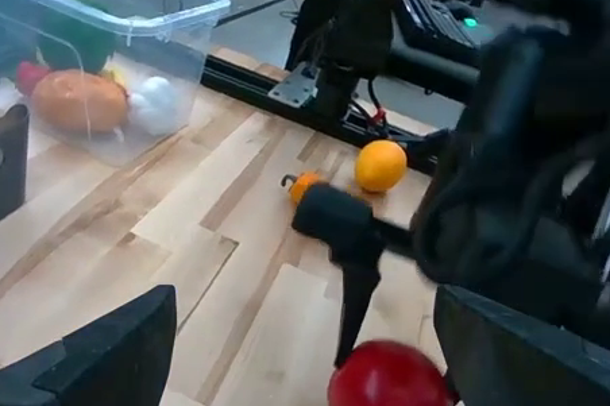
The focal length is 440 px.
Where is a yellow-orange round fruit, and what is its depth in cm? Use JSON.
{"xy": [379, 163], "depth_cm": 49.9}
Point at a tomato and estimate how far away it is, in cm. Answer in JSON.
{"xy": [389, 397], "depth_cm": 23.6}
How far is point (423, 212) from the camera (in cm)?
23.8
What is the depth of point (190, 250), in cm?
37.9
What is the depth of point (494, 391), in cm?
8.3
